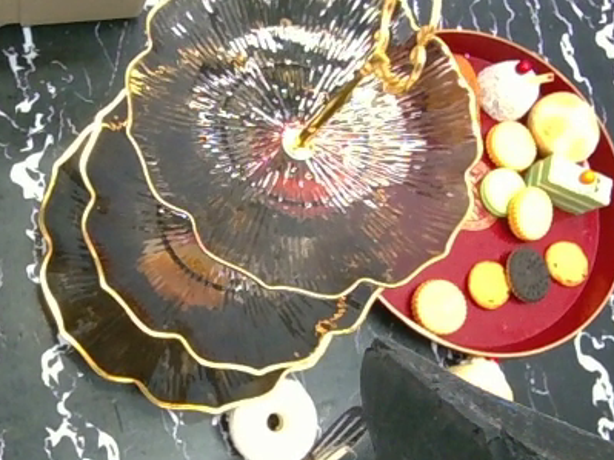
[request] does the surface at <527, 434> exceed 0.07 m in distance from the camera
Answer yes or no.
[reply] Yes.
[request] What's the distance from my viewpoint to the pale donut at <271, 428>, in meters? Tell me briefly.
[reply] I'd estimate 0.515 m.
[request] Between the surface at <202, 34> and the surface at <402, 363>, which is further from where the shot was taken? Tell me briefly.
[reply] The surface at <202, 34> is more distant.
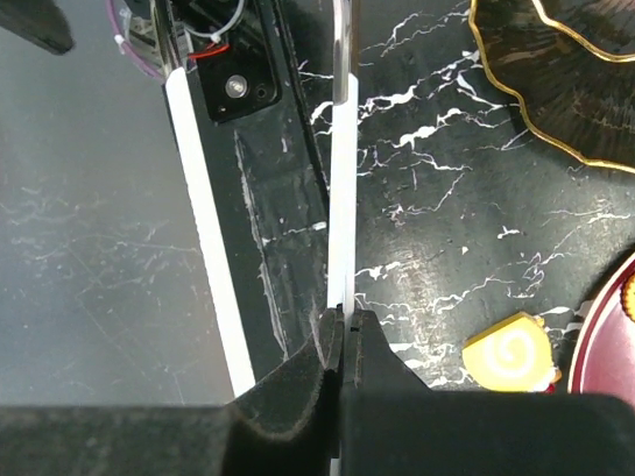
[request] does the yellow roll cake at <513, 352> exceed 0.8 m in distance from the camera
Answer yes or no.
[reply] No.
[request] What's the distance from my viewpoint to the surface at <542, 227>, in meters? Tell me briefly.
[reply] I'd estimate 0.358 m.
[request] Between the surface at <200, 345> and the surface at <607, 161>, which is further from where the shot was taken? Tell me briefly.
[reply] The surface at <200, 345> is more distant.
